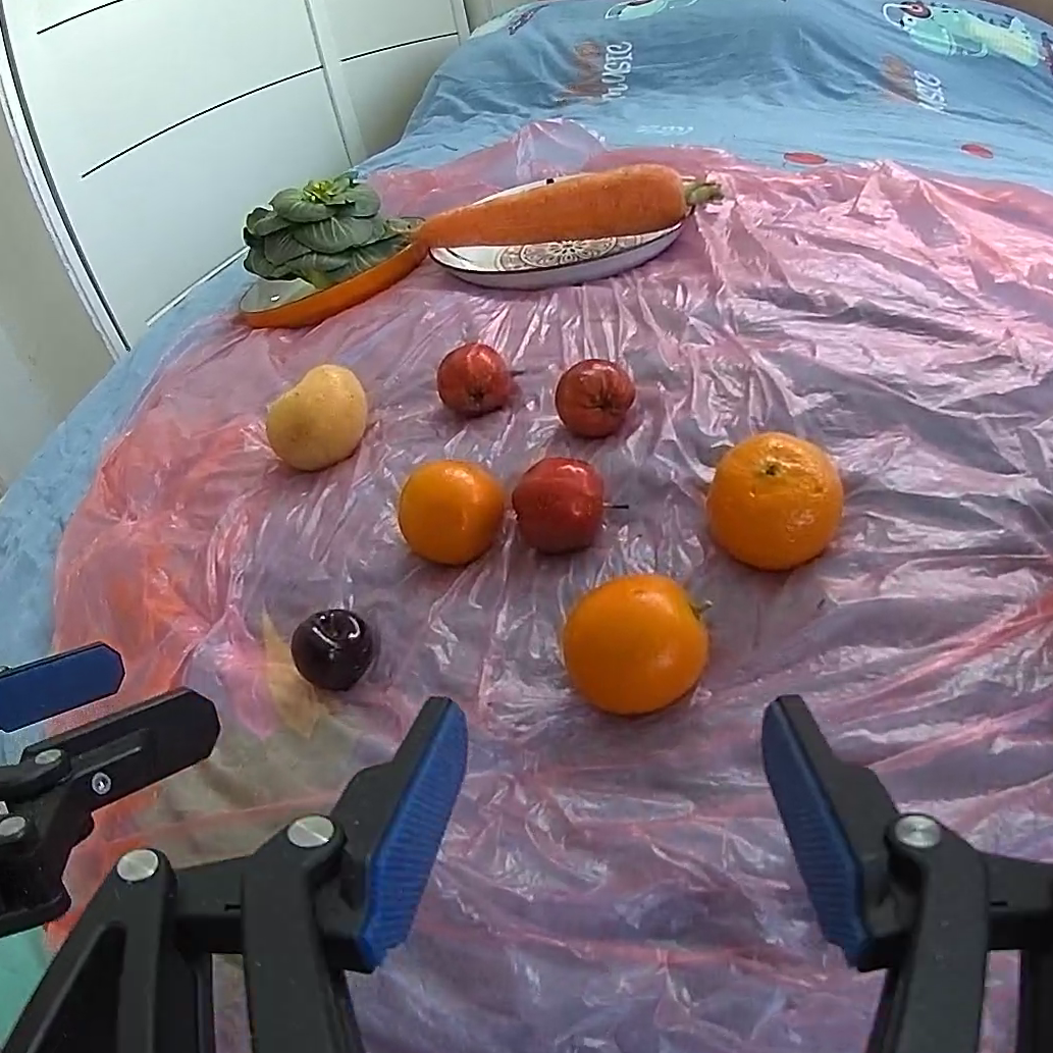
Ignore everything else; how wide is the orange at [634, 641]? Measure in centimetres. 4 cm
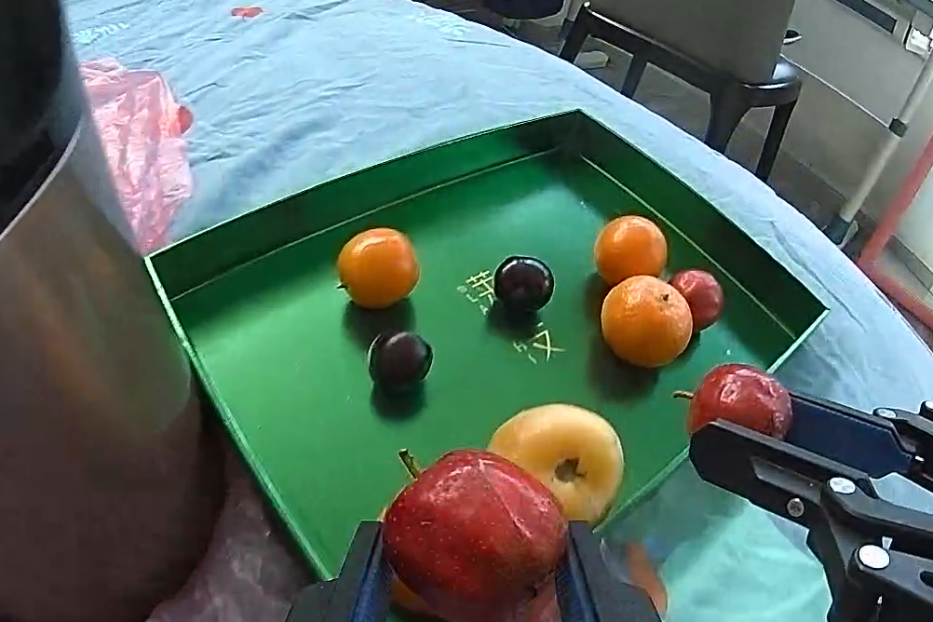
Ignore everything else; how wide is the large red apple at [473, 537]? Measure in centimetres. 3 cm
